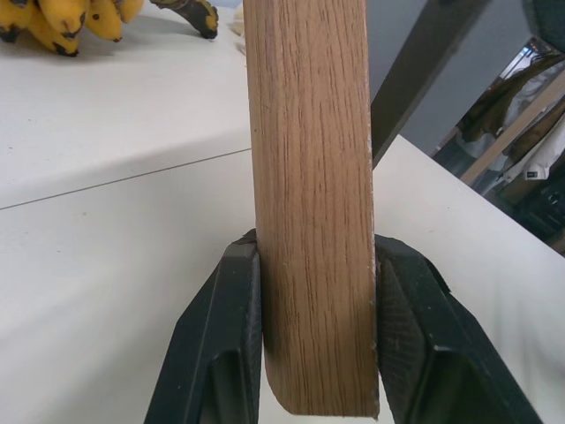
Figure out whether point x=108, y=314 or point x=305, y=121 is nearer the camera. point x=305, y=121
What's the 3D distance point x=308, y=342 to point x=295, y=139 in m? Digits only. 0.048
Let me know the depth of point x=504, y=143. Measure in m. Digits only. 1.158
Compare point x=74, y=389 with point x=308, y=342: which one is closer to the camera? point x=308, y=342
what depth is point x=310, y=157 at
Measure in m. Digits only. 0.083
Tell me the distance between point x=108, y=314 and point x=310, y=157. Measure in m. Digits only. 0.134
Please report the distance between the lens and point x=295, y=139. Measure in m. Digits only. 0.084
